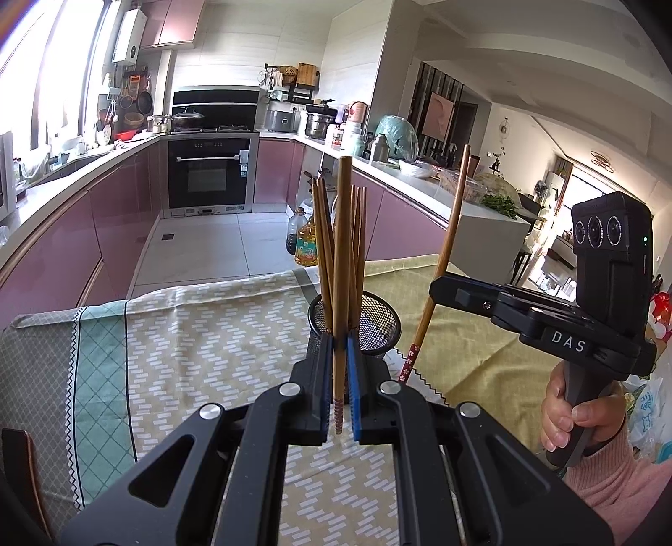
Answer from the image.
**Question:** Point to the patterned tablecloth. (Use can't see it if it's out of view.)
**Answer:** <202, 336>

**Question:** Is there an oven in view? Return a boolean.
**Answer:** true

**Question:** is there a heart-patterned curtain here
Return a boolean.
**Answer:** false

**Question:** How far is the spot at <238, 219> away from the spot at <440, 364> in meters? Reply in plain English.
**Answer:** Measured point to point, the spot at <238, 219> and the spot at <440, 364> are 2.26 metres apart.

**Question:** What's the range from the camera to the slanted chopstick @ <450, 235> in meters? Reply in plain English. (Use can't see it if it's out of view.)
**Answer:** Looking through the camera, the slanted chopstick @ <450, 235> is about 0.16 metres away.

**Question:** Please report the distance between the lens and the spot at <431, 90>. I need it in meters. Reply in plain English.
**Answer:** Relative to the camera, the spot at <431, 90> sits at a depth of 2.85 metres.

